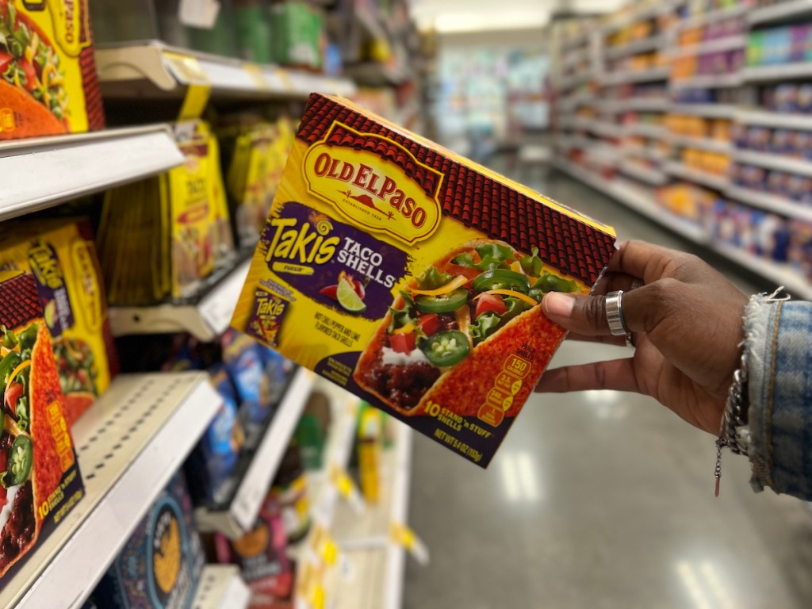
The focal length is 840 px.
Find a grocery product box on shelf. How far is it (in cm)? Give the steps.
Position in the image: (414, 275)
Opposite edges: (281, 184), (547, 363)
Apparent size = sqrt((547 - 281)^2 + (363 - 184)^2) = 321 px
Physical size ≈ 20.5 cm
Depth = focal length * physical size / apparent size = 840 * 20.5 / 321 = 53.6 cm
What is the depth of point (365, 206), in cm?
53.0
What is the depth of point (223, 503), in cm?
70.6
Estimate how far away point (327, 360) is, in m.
0.557
